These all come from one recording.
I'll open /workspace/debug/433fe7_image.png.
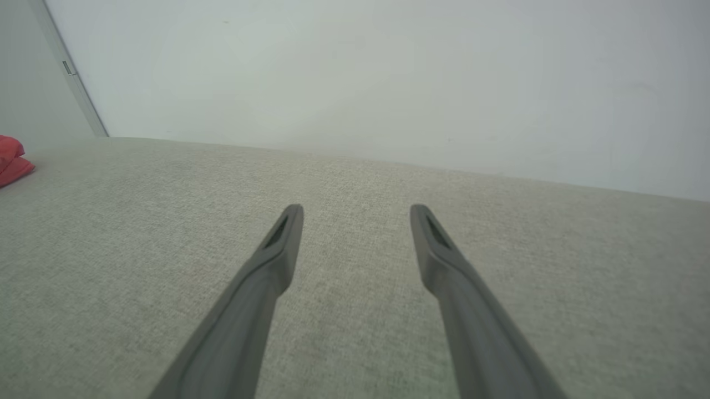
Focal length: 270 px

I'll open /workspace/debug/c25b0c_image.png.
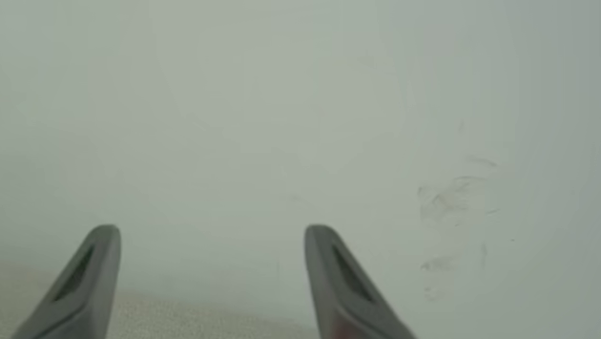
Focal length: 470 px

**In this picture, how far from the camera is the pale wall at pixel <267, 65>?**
I'd estimate 0.551 metres.

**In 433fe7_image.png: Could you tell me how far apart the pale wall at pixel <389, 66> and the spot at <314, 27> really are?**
~0.140 metres

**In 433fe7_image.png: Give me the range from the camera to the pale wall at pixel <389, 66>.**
Around 0.431 metres.

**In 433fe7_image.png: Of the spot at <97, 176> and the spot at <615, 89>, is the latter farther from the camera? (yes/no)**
yes

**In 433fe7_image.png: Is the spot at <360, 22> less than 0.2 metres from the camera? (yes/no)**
no

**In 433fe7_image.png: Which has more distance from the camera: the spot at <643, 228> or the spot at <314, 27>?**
The spot at <314, 27>, I'd say.

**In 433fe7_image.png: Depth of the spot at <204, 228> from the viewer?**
I'd say 0.195 metres.

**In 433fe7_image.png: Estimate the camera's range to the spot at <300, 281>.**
It's roughly 0.150 metres from the lens.

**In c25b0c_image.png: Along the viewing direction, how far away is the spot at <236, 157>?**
0.576 metres.

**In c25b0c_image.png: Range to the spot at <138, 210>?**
The depth is 0.580 metres.

